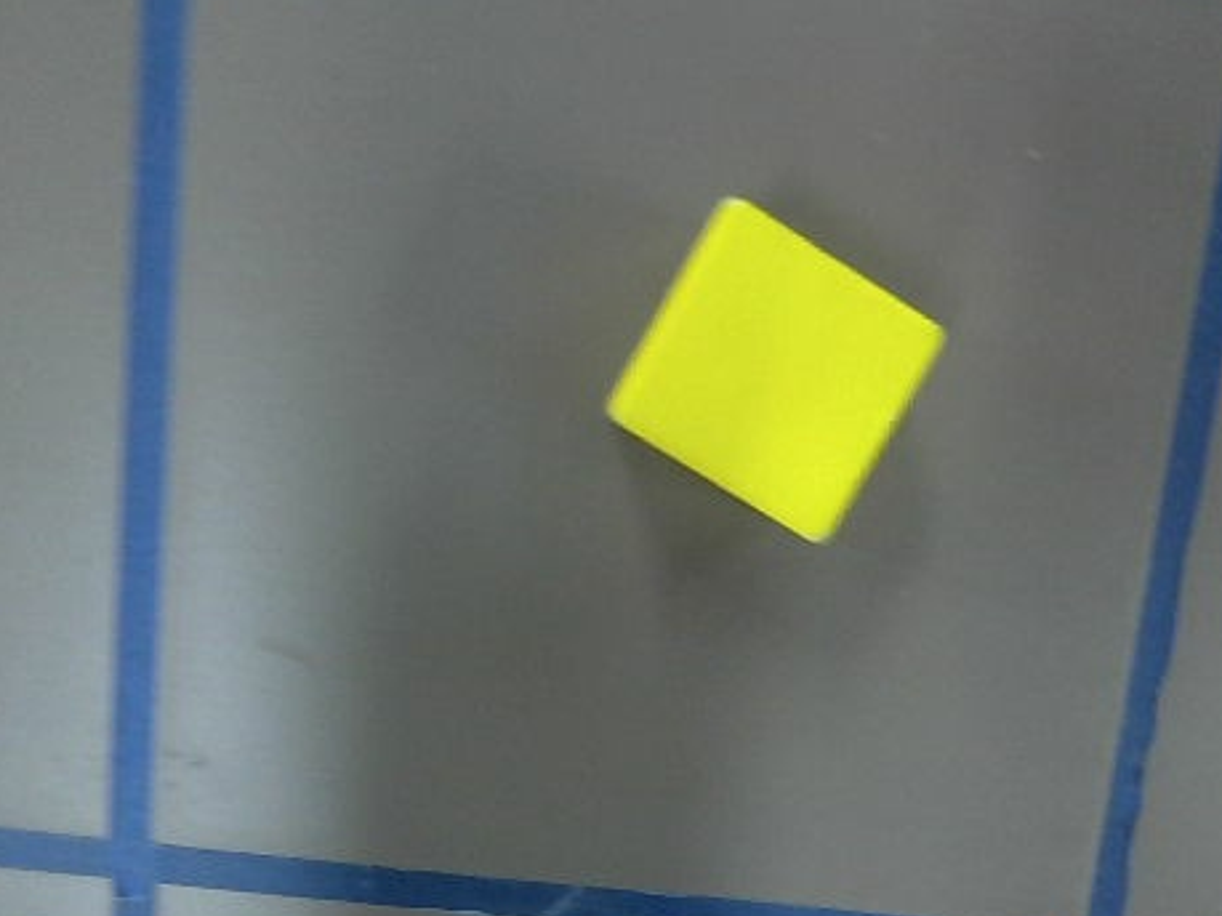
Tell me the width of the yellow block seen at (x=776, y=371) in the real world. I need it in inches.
Somewhere near 2.3 inches.
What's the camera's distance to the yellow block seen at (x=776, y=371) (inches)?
Roughly 10.7 inches from the viewpoint.
